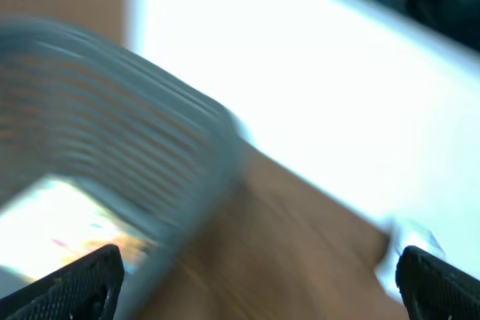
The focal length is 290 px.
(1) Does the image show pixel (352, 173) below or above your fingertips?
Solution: above
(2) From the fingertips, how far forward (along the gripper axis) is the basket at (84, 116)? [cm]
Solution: 29.2 cm
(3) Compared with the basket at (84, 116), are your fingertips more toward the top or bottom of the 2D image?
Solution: bottom
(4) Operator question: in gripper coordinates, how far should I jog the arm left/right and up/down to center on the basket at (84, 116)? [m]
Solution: left: 0.227 m, then down: 0.041 m
